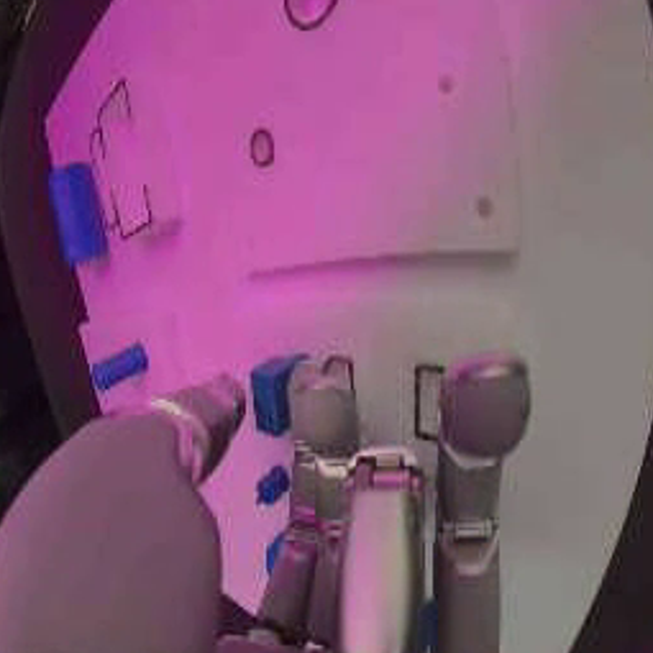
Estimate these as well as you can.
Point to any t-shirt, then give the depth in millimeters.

Not found.

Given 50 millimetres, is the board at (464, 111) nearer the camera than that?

No.

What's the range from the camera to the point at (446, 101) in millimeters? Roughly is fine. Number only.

101

